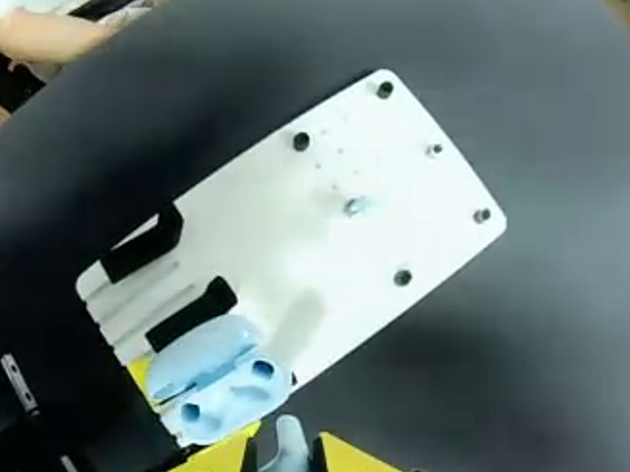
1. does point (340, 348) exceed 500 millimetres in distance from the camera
Nope.
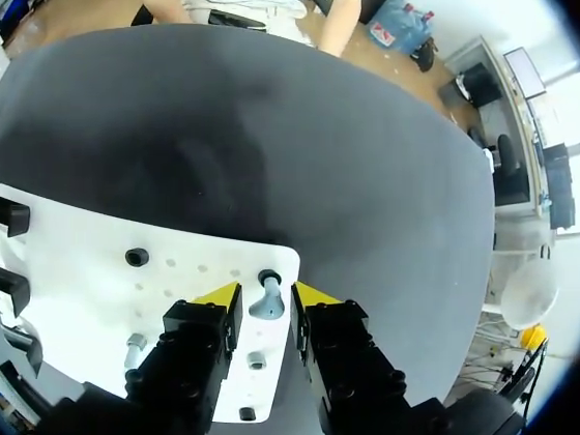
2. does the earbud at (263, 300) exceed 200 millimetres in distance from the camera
Nope.
